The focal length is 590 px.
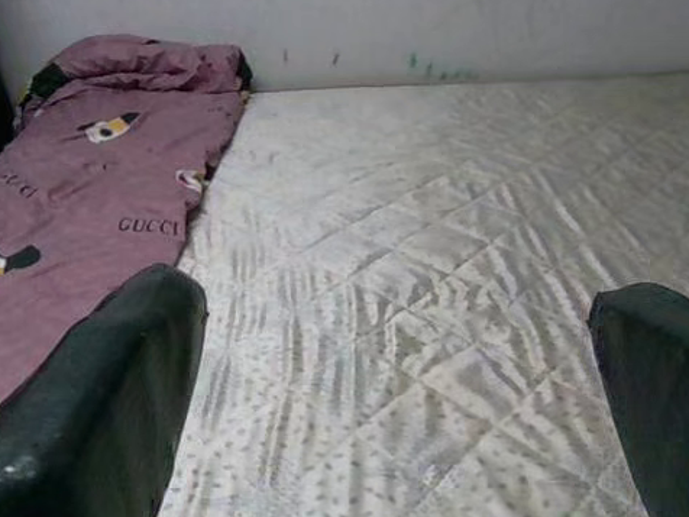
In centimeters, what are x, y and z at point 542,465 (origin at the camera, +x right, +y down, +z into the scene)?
(17.8, 18.6, 52.1)

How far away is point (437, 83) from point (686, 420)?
144.4cm

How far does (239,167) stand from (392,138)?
304 millimetres

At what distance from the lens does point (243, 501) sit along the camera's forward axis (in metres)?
0.506

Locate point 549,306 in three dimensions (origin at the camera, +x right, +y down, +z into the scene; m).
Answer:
(0.248, 0.058, 0.707)

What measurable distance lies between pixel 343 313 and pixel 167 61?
87.2 cm

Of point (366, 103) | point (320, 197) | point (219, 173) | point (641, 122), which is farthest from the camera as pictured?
point (366, 103)

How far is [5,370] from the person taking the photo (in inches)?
25.16

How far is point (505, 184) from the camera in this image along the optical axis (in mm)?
976

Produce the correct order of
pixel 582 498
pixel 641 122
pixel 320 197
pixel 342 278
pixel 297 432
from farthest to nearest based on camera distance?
pixel 641 122 > pixel 320 197 > pixel 342 278 > pixel 297 432 > pixel 582 498

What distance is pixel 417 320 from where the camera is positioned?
2.287ft

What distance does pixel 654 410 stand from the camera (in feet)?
0.275

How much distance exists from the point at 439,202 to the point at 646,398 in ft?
2.824

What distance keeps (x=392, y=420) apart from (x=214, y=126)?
788mm

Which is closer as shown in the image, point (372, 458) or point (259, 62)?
point (372, 458)

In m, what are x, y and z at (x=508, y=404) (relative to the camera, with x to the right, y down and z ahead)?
(0.165, 0.147, 0.582)

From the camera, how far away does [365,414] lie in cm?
58.1

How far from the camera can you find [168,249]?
0.830 metres

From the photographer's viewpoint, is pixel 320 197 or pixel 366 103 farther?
pixel 366 103

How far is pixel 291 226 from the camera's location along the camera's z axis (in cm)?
88.9

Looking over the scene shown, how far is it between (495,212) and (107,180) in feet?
2.100

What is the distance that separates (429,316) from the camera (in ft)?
2.301

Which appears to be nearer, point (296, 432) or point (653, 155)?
point (296, 432)
